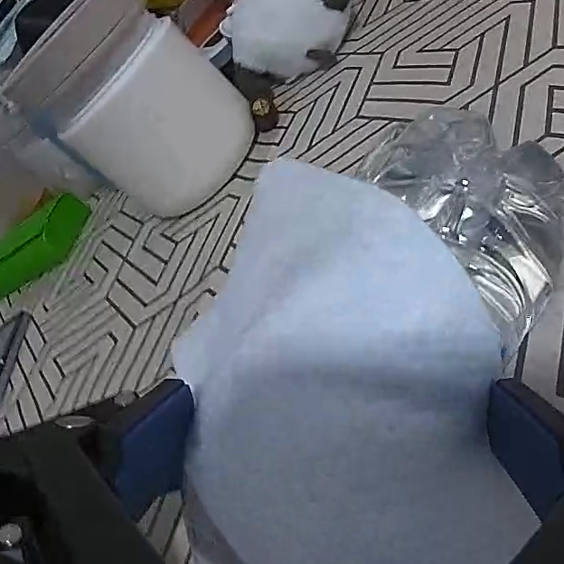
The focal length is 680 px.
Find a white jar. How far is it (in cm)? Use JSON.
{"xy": [166, 127], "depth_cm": 36.6}
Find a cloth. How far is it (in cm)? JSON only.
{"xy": [342, 363], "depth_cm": 13.4}
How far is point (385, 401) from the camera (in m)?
0.133
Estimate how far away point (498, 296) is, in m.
0.156
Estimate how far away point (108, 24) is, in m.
0.327
